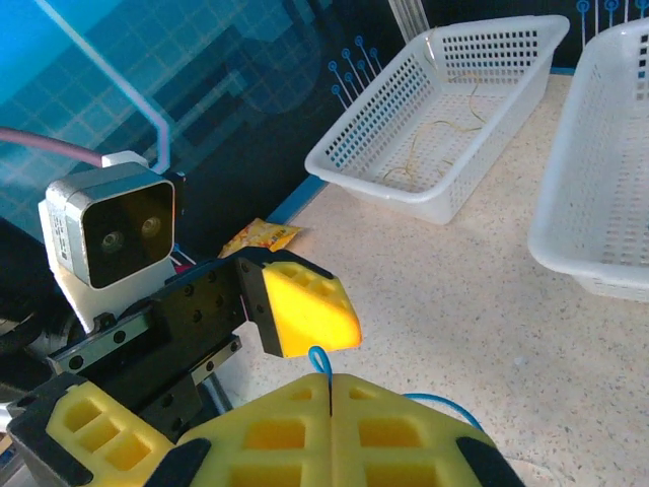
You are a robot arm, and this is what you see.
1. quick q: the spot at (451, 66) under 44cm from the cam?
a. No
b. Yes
a
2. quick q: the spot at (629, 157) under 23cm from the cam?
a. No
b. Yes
a
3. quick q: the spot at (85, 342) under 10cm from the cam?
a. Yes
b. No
b
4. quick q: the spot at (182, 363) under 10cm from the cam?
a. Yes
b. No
b
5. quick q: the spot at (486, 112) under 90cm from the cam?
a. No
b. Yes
b
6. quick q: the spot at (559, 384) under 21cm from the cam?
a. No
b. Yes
a
